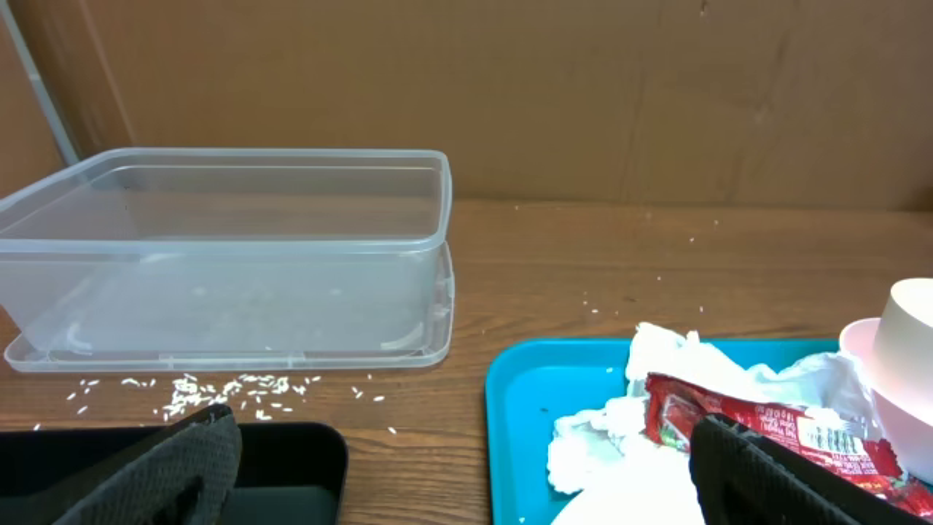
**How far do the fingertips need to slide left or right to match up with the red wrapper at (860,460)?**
Should be 217 mm to the right.

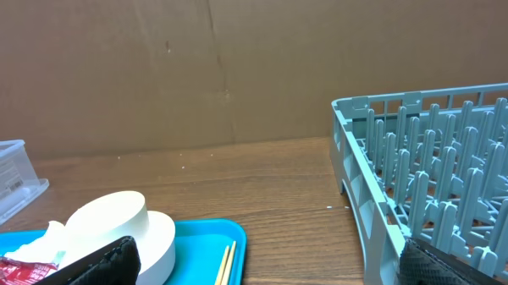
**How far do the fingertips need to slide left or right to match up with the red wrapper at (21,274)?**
Should be 286 mm to the left.

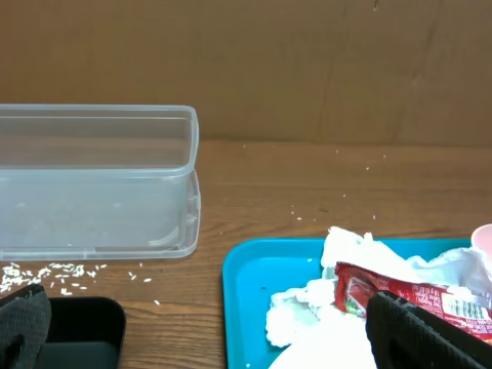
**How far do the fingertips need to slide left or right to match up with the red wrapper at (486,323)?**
Should be 217 mm to the right.

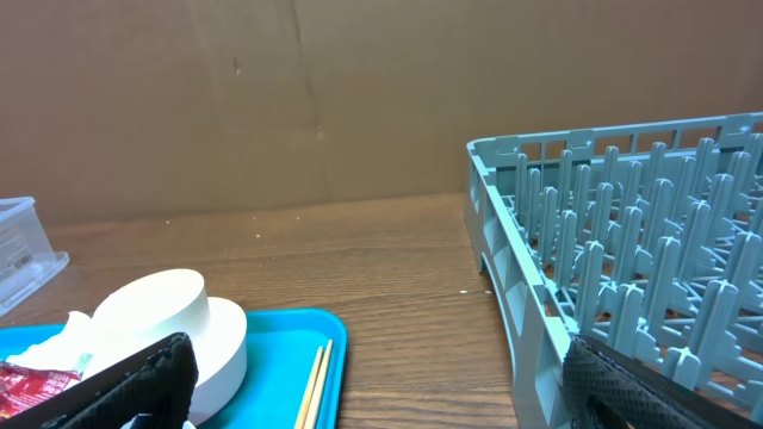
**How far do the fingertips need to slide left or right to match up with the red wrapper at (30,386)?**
Should be 286 mm to the left.

